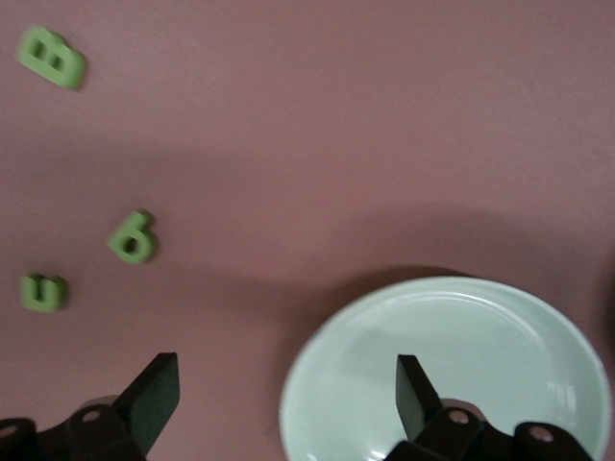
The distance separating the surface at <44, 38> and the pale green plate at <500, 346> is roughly 33.1cm.
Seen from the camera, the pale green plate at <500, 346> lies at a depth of 24.0cm.
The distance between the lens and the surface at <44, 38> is 21.0cm.
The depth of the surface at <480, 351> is 24.1cm.
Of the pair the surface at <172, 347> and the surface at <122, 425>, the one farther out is the surface at <172, 347>.
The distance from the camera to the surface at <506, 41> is 20.3cm.
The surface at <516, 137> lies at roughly 21.4cm from the camera.
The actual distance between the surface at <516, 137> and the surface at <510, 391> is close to 16.5cm.
